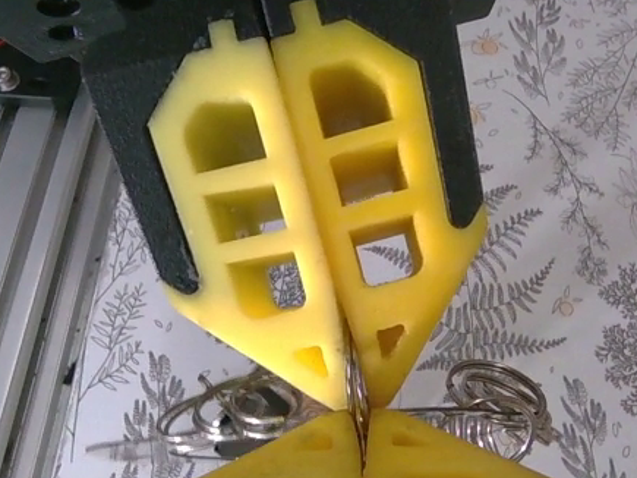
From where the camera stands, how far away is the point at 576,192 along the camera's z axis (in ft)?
1.043

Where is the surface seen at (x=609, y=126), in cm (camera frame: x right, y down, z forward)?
(17.8, -6.9, 33.6)

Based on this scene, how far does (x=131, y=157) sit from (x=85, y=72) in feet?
0.044

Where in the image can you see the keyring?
[355, 395]

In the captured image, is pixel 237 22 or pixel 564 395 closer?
pixel 237 22

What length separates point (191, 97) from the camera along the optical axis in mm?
84

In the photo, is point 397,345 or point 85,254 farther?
point 85,254

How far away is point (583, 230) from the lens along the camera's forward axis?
1.011 feet

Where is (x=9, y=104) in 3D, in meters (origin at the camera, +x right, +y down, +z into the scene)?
(-0.178, -0.077, 0.336)

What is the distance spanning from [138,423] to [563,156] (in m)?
0.269

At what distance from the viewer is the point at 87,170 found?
1.080 ft

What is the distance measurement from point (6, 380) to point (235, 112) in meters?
0.250

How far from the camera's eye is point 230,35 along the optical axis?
0.268 feet

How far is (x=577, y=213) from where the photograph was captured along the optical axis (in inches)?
12.31

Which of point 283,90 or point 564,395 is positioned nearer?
point 283,90

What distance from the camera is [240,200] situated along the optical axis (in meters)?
0.092

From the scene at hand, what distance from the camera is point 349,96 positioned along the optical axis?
9.0 cm

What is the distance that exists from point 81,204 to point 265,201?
0.255 meters
